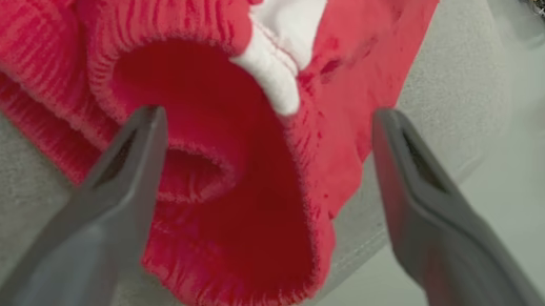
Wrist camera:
the elastic waistband @ (168, 8) z distance from camera ... 10.3 centimeters
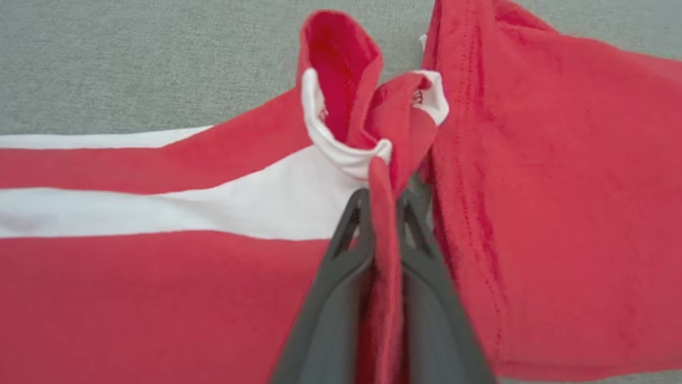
pixel (476, 264) z distance from camera ... 13.4 centimeters
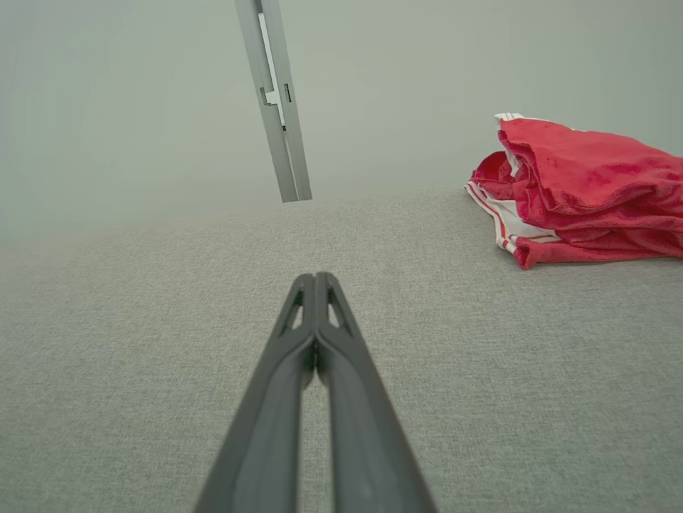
the garment @ (595, 189) z distance from camera ... 29.3 centimeters
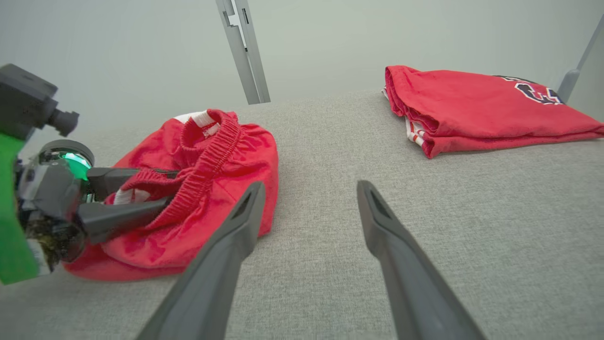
the folded jersey @ (472, 109) z distance from camera ... 25.8 centimeters
